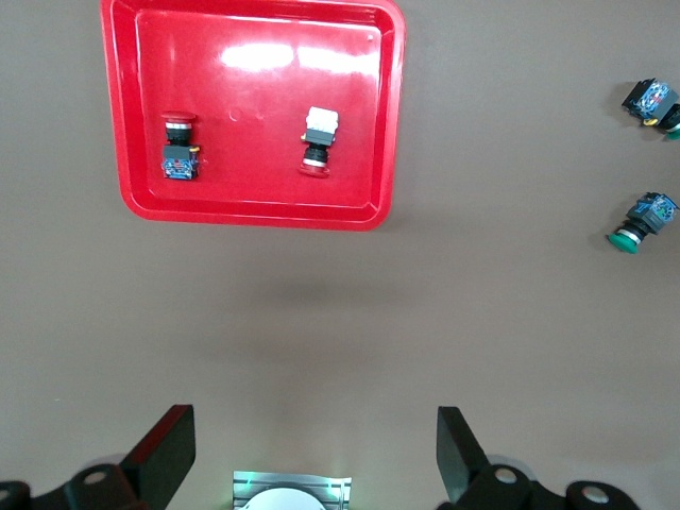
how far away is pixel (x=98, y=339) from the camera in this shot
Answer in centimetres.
59.6
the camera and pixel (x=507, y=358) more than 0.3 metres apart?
yep
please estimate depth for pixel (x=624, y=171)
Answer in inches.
20.9
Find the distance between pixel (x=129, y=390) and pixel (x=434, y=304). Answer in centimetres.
47.7
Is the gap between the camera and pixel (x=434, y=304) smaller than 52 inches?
yep
